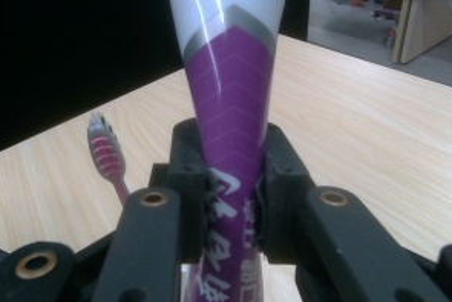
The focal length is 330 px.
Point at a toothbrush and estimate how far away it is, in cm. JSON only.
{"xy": [106, 152], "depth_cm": 14.3}
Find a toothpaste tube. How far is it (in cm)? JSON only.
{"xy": [235, 29], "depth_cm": 7.3}
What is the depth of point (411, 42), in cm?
162.6
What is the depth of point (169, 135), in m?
0.431
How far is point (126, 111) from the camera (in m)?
0.497
